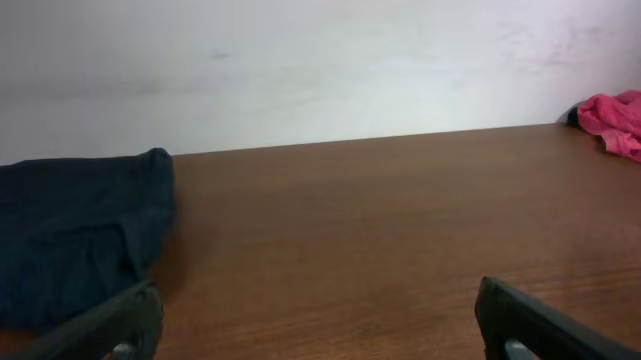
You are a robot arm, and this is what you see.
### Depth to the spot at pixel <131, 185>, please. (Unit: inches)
16.1 inches

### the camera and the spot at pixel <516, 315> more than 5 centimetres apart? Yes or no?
yes

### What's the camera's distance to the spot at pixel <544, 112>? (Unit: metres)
0.707 metres

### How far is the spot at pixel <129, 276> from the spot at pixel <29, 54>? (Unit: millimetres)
450 millimetres

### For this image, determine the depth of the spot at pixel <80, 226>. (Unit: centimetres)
30.2 centimetres

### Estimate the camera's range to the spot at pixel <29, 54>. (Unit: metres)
0.487 metres

